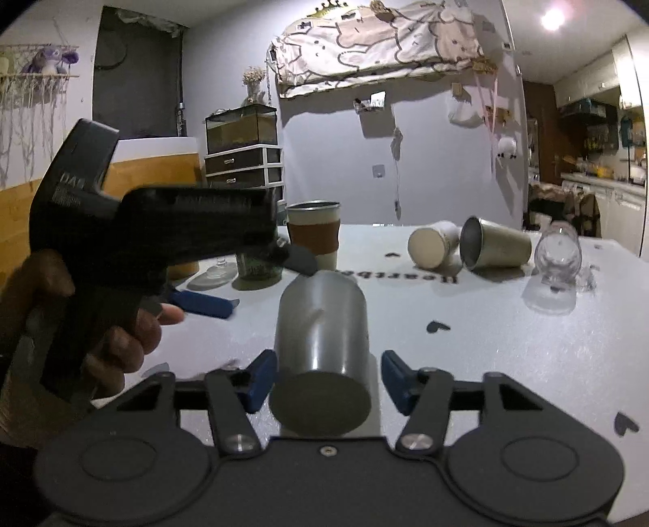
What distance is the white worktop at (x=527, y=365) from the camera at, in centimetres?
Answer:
About 20.8cm.
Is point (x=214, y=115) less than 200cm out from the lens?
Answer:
yes
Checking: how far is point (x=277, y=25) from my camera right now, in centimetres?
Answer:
109.4cm, roughly.
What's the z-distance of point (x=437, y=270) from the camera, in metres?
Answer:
It's roughly 0.434m from the lens.
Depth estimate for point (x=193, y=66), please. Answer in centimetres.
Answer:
129.7cm.
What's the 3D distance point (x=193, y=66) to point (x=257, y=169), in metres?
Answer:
That's roughly 0.928m.
